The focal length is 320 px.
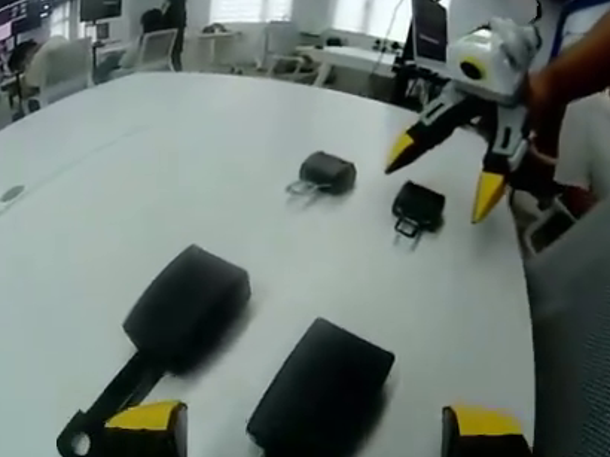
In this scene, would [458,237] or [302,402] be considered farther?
[458,237]

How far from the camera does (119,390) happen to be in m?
0.14

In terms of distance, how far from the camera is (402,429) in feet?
0.48

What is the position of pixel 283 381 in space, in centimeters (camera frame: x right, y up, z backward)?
(-1.1, -7.4, -14.0)

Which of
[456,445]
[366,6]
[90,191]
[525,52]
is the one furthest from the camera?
[366,6]

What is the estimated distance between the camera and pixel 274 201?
1.031ft

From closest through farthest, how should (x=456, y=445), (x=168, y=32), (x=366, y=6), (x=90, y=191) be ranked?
(x=456, y=445) < (x=90, y=191) < (x=168, y=32) < (x=366, y=6)

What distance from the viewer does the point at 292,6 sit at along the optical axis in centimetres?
368.8

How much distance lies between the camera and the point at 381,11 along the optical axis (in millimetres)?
3333

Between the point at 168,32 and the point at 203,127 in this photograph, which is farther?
the point at 168,32

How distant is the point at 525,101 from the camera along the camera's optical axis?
24.2 cm

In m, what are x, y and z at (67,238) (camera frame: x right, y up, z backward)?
(-0.229, -0.005, -0.242)

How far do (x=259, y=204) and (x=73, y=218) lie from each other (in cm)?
20.3

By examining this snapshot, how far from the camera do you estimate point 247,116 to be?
1.722 ft

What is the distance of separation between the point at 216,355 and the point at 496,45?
0.34 metres

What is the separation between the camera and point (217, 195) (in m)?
0.32

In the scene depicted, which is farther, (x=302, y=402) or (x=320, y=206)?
(x=320, y=206)

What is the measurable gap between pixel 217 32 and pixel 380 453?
192.10 inches

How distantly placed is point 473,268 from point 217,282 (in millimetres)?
227

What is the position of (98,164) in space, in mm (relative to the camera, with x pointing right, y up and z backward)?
(-282, 94, -361)

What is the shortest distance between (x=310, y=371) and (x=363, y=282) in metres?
0.11

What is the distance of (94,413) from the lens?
0.12 meters

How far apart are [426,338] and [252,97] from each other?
1.965 ft
